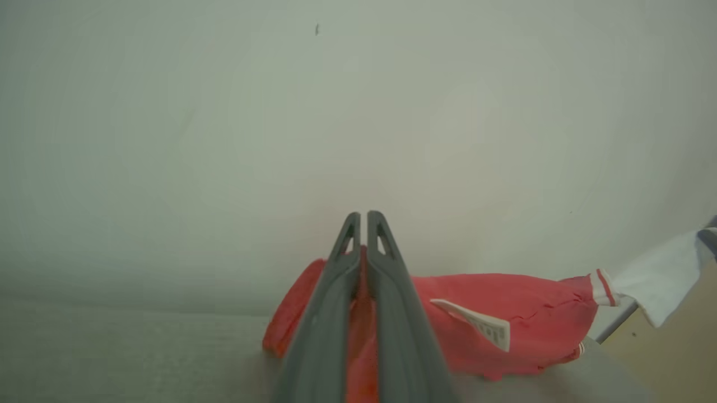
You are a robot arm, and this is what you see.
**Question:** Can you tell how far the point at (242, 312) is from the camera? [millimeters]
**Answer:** roughly 385 mm

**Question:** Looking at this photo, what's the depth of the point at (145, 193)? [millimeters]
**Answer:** roughly 275 mm

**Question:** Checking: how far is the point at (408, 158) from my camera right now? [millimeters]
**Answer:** roughly 362 mm

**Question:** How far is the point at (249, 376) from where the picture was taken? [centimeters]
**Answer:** roughly 20.4 cm

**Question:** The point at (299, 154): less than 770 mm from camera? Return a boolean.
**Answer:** true

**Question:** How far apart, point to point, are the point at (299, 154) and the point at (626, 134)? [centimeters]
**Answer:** roughly 58.9 cm

